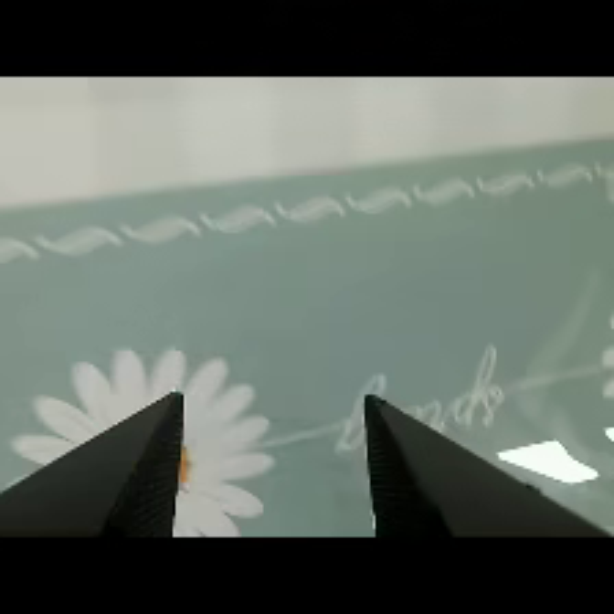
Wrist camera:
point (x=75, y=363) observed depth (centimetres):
29.2
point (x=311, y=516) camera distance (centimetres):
33.9
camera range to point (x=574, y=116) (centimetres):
34.2
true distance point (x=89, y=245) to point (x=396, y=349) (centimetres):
15.8
